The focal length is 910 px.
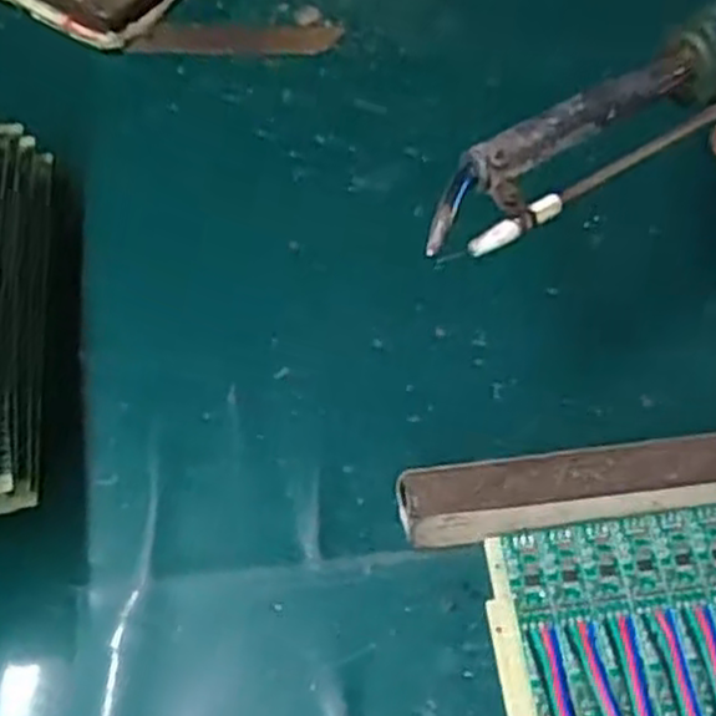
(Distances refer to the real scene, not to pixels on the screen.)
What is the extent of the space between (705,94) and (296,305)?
0.517 ft

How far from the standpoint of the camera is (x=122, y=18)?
44.1 centimetres

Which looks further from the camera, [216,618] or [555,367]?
[555,367]

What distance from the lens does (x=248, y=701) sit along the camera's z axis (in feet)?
0.901

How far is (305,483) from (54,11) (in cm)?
27.5

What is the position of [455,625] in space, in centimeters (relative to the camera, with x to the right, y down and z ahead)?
(3.2, 8.7, 28.7)

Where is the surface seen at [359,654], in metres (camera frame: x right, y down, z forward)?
(0.001, 0.096, 0.283)

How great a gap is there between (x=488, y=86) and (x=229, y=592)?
0.825ft

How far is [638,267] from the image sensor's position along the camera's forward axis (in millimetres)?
369

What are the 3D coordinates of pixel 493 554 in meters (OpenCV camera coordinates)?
(0.044, 0.064, 0.290)

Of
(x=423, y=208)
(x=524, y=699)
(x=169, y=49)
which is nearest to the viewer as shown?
(x=524, y=699)

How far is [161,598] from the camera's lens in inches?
11.60

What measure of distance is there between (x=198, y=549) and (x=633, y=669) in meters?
0.147

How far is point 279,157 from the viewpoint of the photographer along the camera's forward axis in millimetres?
405

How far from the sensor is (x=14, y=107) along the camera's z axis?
1.369 ft

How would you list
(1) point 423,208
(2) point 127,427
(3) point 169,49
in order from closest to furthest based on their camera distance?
(2) point 127,427 < (1) point 423,208 < (3) point 169,49

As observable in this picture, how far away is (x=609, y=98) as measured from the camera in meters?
0.287

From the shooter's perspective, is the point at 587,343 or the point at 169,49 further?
the point at 169,49

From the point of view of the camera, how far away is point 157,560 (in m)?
0.303

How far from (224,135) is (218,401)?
0.137 m

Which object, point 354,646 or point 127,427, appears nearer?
point 354,646

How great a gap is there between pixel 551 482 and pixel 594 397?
6.3 centimetres

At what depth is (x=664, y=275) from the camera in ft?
1.205
